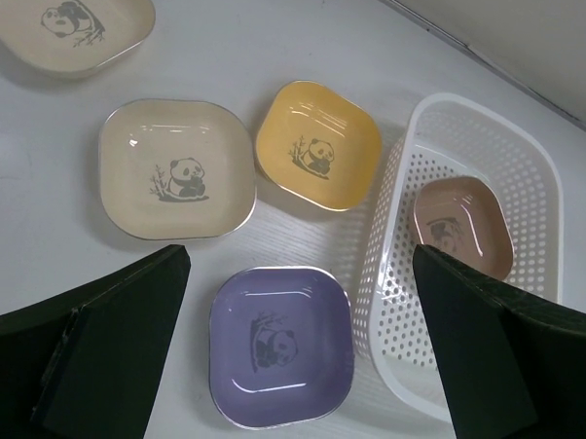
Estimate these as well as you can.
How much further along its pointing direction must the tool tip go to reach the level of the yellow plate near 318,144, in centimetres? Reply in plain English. The axial distance from the jaws to the yellow plate near 318,144 is 27.6cm.
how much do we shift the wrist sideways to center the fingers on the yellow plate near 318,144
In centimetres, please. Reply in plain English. Relative to the jaws, the side-to-side position of the yellow plate near 318,144 is 1.2cm right.
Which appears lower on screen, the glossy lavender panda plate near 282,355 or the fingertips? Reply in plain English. The glossy lavender panda plate near 282,355 is lower in the image.
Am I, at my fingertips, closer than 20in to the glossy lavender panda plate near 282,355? yes
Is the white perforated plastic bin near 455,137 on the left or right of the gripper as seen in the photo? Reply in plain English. Compared with the jaws, the white perforated plastic bin near 455,137 is off to the right.
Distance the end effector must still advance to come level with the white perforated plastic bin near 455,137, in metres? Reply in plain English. Depth-wise, along the approach, the white perforated plastic bin near 455,137 lies in front of the fingers by 0.319m.
